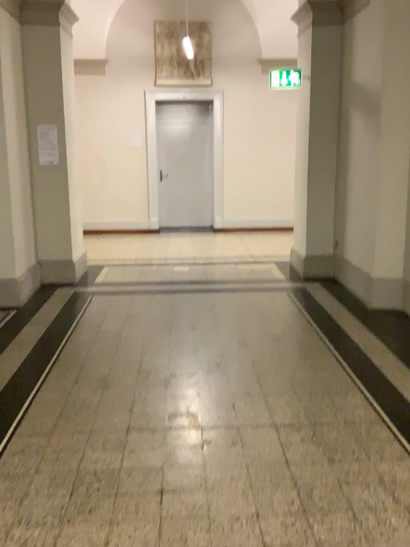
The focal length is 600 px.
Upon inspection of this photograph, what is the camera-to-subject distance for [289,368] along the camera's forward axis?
13.6 feet

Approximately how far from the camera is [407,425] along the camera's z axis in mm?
3407

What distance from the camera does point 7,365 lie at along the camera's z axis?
13.6 feet

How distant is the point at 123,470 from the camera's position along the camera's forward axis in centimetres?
288

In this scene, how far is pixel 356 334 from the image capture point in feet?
15.1

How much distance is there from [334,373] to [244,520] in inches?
68.4

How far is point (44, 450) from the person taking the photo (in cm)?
307

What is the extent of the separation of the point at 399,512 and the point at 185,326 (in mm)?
2685

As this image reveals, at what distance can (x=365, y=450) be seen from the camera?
305 cm

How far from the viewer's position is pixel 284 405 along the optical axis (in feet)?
11.8

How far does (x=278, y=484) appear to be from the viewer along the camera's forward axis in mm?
2743

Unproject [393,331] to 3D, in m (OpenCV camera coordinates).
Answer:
(1.51, 0.47, 4.84)

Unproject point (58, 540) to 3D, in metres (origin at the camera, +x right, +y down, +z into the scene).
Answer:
(-0.57, 1.04, 2.38)

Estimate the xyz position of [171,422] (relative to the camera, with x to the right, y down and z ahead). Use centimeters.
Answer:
(-19, 82, 337)

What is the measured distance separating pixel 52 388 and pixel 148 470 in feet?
3.92
